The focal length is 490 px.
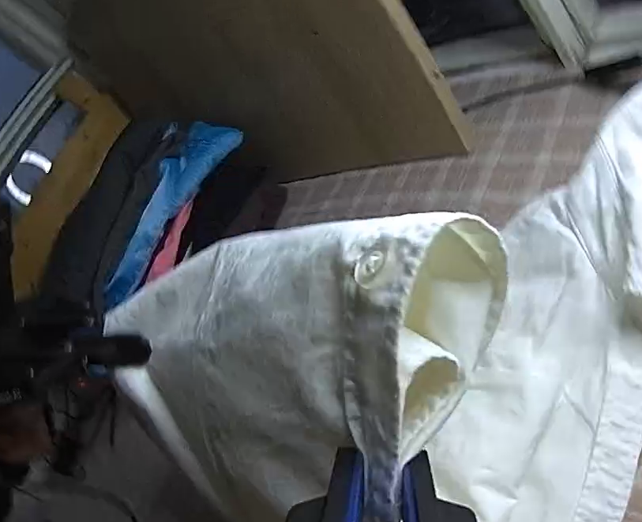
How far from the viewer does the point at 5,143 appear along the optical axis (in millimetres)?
718

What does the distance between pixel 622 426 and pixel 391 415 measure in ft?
0.56

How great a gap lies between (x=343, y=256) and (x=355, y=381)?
0.03 m

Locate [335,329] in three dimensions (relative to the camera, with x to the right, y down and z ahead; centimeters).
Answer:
(0.3, 1.7, 12.0)

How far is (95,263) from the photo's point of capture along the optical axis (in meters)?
0.48

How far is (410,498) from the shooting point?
9.1 centimetres

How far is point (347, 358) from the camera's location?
11.6 centimetres

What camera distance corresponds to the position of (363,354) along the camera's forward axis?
113mm

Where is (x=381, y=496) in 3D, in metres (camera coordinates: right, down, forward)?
(0.013, 0.053, 0.101)

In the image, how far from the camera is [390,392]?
105mm

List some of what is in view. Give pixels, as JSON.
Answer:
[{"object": "collar", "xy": [459, 276]}]

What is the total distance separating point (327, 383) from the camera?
4.64 inches

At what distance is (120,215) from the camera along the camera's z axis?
0.50 metres
